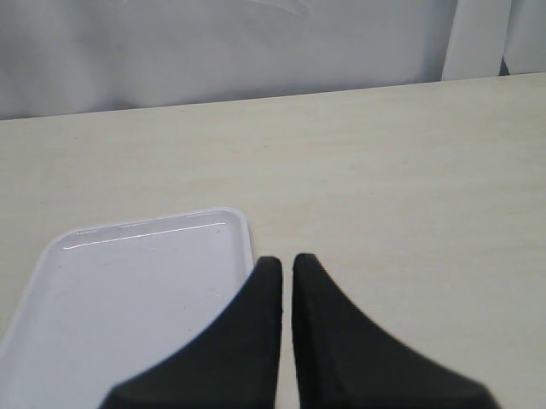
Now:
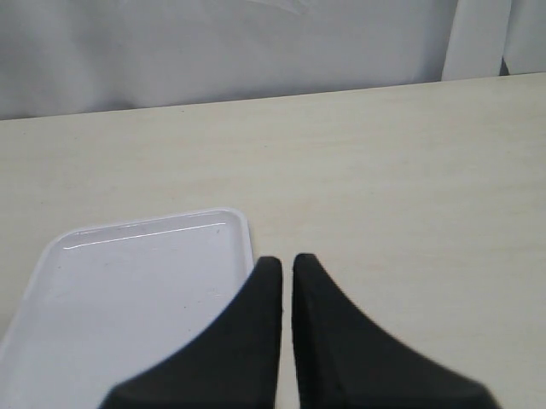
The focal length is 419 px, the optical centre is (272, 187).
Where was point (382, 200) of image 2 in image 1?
[382, 200]
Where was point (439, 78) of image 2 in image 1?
[440, 78]
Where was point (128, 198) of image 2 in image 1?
[127, 198]
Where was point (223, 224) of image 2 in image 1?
[223, 224]
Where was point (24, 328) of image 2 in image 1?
[23, 328]
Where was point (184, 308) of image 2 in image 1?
[184, 308]
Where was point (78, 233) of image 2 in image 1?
[78, 233]
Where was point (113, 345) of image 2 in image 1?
[112, 345]
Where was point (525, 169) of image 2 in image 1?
[526, 169]
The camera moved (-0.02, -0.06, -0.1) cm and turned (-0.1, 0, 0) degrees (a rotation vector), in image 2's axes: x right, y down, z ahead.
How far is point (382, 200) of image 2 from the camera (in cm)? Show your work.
In image 1: (382, 200)
Lens distortion: small
Without the rotation = (382, 200) rotated by (0.1, 0, 0) degrees = (382, 199)
Shift in y = 199 − 200 = -1 px, too small to triangulate
Depth by eye ≈ 44.8 cm
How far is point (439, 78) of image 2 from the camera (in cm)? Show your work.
In image 1: (440, 78)
Lens distortion: small
Without the rotation = (440, 78) rotated by (0.1, 0, 0) degrees = (440, 77)
Shift in x = 440 − 439 = 1 px, too small to triangulate
Depth by eye ≈ 71.0 cm
